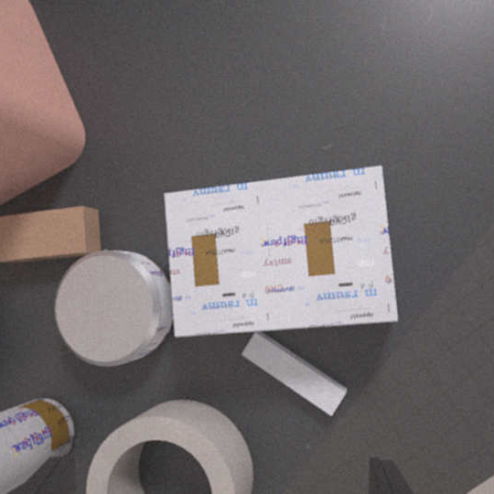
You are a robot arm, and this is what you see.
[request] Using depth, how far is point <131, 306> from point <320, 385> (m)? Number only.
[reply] 0.15
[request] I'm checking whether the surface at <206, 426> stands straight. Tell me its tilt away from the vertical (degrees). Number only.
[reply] 0
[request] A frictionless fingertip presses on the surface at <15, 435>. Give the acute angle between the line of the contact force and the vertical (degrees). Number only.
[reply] 90
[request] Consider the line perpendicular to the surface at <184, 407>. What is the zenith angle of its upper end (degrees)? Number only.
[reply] 90
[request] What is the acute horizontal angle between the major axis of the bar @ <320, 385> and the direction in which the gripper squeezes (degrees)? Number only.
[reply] 31
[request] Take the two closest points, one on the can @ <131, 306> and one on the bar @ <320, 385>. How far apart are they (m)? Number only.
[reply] 0.06
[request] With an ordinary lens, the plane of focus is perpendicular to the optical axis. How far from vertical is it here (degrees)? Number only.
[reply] 75
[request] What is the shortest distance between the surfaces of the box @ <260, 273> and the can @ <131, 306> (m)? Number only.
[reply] 0.02
